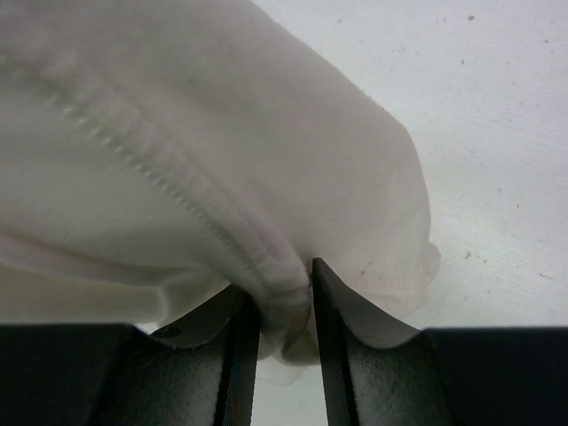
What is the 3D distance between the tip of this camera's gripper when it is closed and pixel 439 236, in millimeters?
220

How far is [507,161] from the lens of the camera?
0.316m

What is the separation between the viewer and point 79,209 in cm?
11.2

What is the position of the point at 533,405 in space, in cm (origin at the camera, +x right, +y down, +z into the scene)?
(2.1, 1.6, 2.9)

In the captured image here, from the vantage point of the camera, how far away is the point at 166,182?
0.106 metres

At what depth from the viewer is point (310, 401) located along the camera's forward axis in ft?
1.062

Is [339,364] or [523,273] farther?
[523,273]

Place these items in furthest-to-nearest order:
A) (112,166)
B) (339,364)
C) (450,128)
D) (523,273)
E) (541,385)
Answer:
(450,128) → (523,273) → (112,166) → (339,364) → (541,385)

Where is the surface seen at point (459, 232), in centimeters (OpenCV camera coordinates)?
(15.4, 1.2, 31.7)

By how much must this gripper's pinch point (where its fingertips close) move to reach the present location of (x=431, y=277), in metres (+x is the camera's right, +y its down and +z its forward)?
(0.128, 0.035, 0.164)

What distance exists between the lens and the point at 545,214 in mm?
303

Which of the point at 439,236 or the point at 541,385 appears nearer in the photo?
the point at 541,385

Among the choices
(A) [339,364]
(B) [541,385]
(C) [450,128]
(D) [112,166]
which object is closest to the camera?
(B) [541,385]

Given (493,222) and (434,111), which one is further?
(434,111)

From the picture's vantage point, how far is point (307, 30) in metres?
0.380

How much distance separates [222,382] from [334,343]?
2.8cm

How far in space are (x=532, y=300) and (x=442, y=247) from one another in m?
0.085

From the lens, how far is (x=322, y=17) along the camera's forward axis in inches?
14.90

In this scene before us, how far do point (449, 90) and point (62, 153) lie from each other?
0.340 m

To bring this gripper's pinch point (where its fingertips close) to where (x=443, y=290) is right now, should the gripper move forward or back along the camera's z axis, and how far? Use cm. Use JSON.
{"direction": "forward", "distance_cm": 16.4}

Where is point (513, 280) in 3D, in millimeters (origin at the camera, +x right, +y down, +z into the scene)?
(194, 54, 302)

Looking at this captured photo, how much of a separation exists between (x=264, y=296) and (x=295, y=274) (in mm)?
13

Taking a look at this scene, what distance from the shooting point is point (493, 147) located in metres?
0.321

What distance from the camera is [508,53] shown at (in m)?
0.329

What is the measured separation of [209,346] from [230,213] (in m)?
0.053

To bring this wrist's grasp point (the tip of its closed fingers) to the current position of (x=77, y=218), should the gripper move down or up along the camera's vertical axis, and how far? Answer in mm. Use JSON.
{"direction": "up", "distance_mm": 18}

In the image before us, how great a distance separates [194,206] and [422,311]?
0.880 feet
